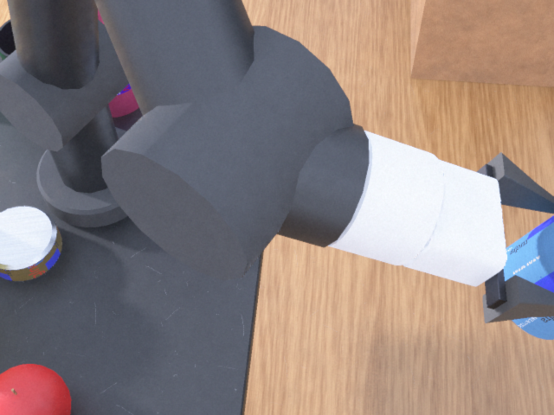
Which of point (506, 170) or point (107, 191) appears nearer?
point (506, 170)

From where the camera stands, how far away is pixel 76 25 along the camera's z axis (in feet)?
2.22

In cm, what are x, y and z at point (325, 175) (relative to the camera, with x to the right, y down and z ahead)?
(2.7, -1.7, 43.1)

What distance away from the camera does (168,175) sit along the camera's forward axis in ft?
1.28

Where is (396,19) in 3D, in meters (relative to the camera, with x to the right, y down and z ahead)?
(0.313, -0.491, 2.040)

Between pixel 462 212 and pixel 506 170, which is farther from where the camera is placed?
pixel 506 170

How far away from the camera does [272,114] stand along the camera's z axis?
41.3cm

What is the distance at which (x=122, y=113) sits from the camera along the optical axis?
101.3cm

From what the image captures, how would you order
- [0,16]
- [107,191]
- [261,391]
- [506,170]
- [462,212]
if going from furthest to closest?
[0,16] → [261,391] → [107,191] → [506,170] → [462,212]

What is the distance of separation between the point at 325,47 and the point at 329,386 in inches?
35.22

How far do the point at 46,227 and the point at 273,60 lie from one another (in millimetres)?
534

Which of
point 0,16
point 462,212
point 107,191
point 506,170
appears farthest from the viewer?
point 0,16

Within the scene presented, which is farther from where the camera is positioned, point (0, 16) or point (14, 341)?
point (0, 16)

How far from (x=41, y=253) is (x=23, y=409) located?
19.6 centimetres

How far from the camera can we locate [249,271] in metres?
0.89

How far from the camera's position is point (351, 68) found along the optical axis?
1.95 meters

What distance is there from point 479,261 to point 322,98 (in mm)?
141

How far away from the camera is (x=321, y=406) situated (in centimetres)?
147.3

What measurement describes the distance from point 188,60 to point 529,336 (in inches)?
51.36

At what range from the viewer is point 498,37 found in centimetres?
178.4

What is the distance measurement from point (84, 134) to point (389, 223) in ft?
1.53

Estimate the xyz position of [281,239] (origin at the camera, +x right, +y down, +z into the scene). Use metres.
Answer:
(0.010, 0.070, 1.675)

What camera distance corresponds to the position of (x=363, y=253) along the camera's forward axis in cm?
47.2
